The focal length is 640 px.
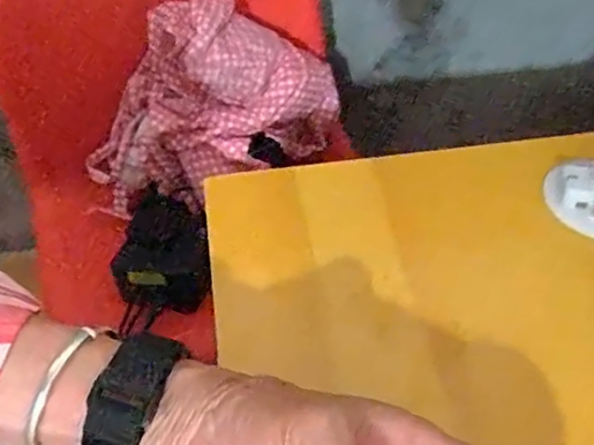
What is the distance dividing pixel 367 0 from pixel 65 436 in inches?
23.55

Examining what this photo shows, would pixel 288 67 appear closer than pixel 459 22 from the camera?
Yes

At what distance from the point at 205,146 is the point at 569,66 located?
56.0 cm

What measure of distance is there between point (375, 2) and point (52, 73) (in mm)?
349

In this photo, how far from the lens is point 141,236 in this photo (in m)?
0.629

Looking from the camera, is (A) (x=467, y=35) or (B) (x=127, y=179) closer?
(B) (x=127, y=179)

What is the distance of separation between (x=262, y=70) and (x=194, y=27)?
6.7cm

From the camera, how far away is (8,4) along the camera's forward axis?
0.609 meters

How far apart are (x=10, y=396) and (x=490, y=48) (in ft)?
2.484

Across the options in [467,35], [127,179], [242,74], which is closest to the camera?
[242,74]

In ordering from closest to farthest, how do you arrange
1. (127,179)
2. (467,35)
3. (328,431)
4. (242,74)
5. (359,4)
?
(328,431)
(242,74)
(127,179)
(359,4)
(467,35)

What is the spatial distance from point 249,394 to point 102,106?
17.76 inches

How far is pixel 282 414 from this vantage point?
0.219 meters

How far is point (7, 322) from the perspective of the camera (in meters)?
0.258

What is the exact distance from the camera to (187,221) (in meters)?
0.613

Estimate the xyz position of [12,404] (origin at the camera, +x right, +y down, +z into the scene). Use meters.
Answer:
(-0.109, 0.070, 0.251)

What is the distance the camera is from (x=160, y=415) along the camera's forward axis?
0.248m

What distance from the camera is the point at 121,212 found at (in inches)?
24.59

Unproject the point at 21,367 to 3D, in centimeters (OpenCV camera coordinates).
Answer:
(-10.7, 5.6, 25.5)

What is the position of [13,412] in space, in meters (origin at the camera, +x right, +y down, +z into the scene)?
(-0.108, 0.072, 0.250)

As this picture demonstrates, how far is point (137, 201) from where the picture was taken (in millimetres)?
616

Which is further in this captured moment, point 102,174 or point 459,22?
point 459,22

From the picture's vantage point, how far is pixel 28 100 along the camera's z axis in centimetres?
63.7
